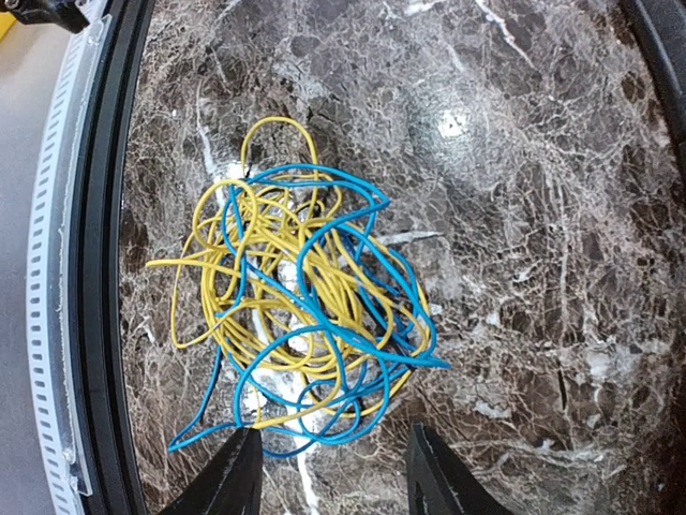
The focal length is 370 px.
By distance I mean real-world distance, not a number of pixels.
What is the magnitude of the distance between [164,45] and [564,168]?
0.262 metres

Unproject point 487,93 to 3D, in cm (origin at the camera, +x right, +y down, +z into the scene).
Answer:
(7.1, -7.5, 14.7)

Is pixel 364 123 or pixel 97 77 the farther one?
pixel 97 77

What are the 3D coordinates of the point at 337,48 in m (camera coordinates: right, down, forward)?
(0.002, -0.110, 0.172)

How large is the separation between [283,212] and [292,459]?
0.372ft

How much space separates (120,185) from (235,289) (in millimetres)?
115

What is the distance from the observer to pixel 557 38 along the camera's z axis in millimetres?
138

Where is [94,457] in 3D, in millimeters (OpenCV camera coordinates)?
(-164, 137, 191)

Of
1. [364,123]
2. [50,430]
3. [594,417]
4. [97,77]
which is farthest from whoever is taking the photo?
[97,77]

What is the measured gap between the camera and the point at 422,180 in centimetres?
15.1

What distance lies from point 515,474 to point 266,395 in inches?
4.59

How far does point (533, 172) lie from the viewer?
0.137m

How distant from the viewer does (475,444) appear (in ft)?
0.429

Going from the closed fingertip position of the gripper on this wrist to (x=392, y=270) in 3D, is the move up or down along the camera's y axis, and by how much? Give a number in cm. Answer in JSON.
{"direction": "up", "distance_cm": 4.7}

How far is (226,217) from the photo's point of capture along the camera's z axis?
16.7 cm

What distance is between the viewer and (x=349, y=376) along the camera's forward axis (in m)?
0.149

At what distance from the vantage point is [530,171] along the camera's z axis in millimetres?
138

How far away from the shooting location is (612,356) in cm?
11.8

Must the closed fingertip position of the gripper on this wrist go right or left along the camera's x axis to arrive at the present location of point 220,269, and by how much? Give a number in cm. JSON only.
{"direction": "left", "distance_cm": 5.3}

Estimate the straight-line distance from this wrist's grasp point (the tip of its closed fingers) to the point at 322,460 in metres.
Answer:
0.067

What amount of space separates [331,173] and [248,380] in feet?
0.328

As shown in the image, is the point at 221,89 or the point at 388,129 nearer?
the point at 388,129

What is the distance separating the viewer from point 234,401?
164 millimetres

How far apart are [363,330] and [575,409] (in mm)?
96

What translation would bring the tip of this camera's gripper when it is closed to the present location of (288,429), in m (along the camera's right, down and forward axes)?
(-0.020, 0.026, 0.060)

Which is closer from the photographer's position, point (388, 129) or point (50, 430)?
point (388, 129)

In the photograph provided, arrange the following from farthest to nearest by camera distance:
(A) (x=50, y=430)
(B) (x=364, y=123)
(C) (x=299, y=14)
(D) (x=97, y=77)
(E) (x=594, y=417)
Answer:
(D) (x=97, y=77), (A) (x=50, y=430), (C) (x=299, y=14), (B) (x=364, y=123), (E) (x=594, y=417)
